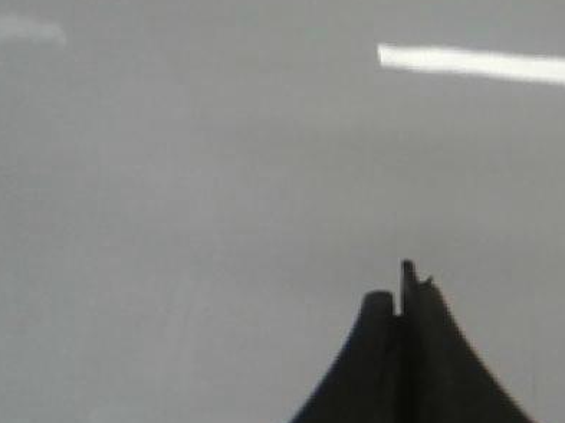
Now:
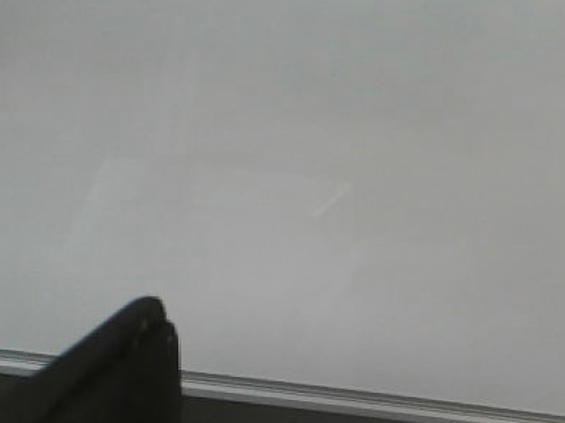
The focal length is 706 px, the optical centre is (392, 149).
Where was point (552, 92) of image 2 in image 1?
[505, 314]
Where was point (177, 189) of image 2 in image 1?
[199, 404]
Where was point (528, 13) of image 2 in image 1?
[482, 252]
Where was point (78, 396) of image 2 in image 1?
on the gripper
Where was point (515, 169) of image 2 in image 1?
hidden
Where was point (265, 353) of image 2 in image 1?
out of view
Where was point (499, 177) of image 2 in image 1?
hidden
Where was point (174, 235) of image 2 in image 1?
out of view
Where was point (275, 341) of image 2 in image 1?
out of view
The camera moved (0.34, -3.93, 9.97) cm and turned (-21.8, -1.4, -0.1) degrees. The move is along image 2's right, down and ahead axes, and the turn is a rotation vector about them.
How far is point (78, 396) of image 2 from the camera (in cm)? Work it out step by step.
Same point in image 1: it moves with the camera, so can't triangulate
Estimated depth ≈ 8.3 cm
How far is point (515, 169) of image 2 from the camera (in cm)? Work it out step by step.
Same point in image 1: hidden, so can't triangulate
Estimated depth ≈ 34.6 cm
